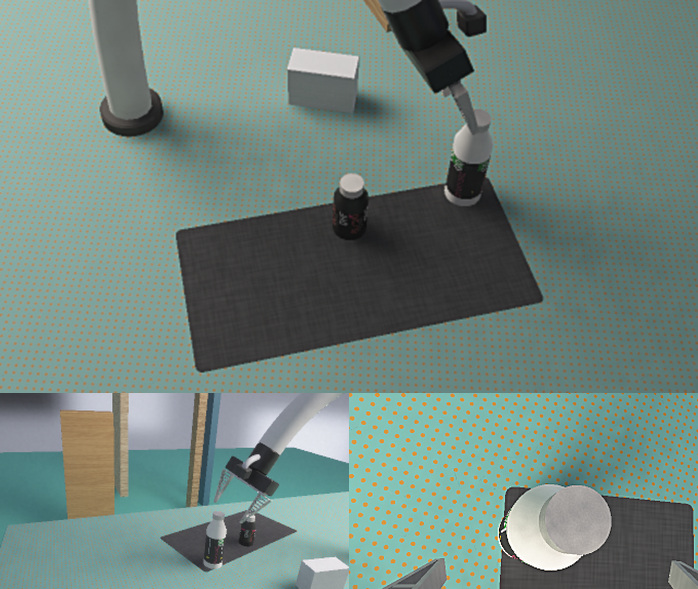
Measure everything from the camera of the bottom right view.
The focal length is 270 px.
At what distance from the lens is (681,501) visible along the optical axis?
0.292 metres

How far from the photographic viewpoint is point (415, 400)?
268mm

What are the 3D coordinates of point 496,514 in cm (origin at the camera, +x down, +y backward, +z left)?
(2.3, -25.8, 2.5)

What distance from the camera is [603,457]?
28.7cm

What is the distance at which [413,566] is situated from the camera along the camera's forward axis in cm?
23.8

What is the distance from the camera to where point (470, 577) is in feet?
0.798

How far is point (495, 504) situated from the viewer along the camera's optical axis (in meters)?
0.260

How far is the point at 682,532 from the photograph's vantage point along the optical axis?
0.284 m

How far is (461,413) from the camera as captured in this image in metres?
0.272

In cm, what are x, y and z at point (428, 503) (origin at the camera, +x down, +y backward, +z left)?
(1.2, -25.1, 8.4)

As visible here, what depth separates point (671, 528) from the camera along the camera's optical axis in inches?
11.13
